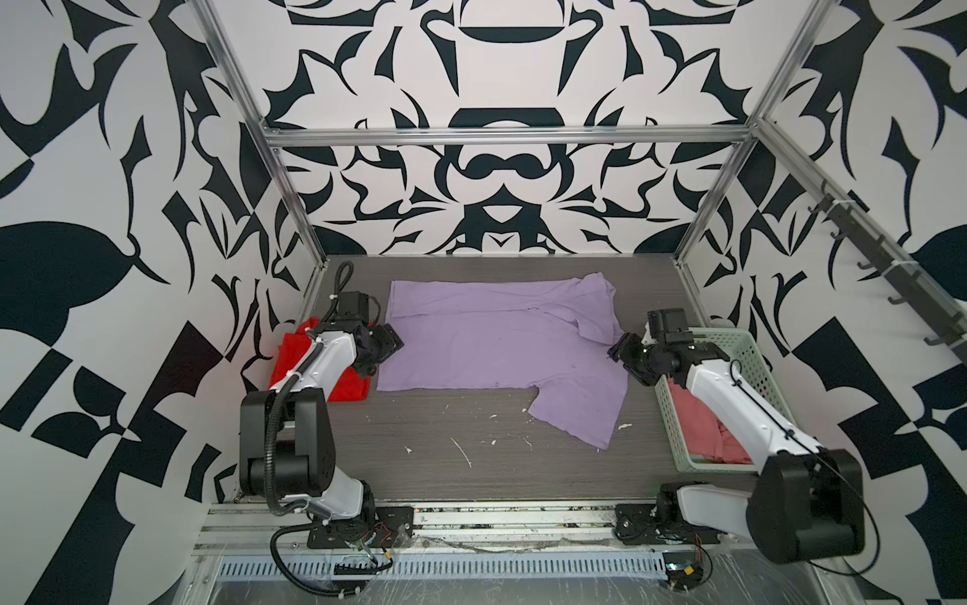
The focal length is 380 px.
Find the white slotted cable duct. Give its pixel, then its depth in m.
(601, 562), 0.717 m
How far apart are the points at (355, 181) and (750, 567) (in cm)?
125.0
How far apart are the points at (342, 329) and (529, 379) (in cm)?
48.7
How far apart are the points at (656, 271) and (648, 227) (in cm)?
14.4
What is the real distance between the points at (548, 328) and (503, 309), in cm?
14.0
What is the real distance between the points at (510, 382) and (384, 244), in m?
0.628
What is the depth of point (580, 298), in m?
1.125
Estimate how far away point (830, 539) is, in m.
0.444
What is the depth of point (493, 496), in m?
0.794
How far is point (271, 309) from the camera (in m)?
1.019
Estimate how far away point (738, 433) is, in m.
0.507
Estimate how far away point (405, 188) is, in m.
1.092
